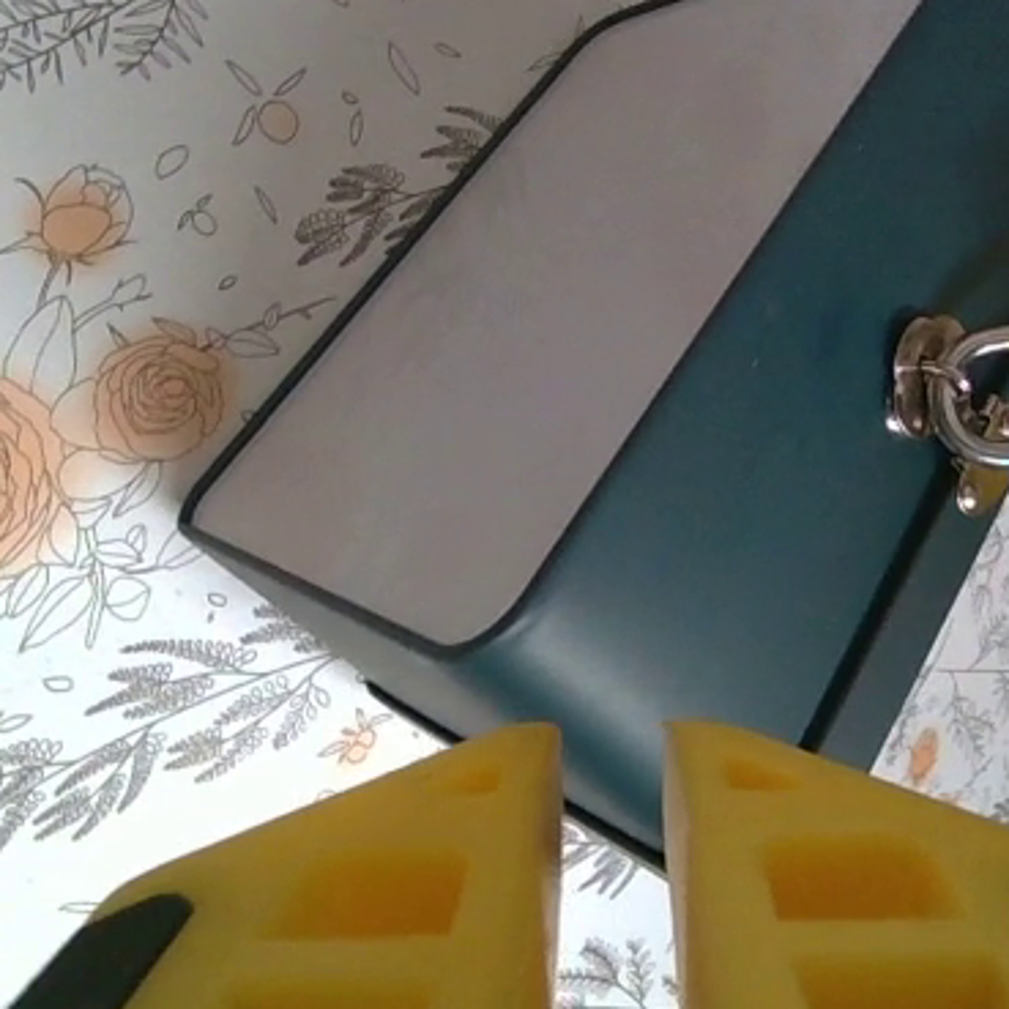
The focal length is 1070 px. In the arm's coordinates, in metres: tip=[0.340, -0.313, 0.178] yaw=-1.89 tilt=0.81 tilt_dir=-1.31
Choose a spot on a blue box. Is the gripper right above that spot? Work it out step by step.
Blue box: at (750, 518)
Going straight down, the gripper lands at: (93, 529)
Gap right in the picture ≈ 0.056 m
Gap up in the picture ≈ 0.011 m
Picture right, in the arm's axes = (cos(yaw), sin(yaw)) = (cos(-1.89), sin(-1.89)) = (-0.314, -0.949)
Picture up, in the arm's axes = (-sin(yaw), cos(yaw)) = (0.949, -0.314)
Move = gap right · picture right + gap up · picture up = 0.056 · (-0.314, -0.949) + 0.011 · (0.949, -0.314) = (-0.007, -0.057) m
New position = tip + move = (0.340, -0.313) + (-0.007, -0.057) = (0.333, -0.370) m
Length of the move = √((-0.007)² + (-0.057)²) = 0.057 m
Lined up (within 0.02 m)? 0.057 ≥ 0.02, so no
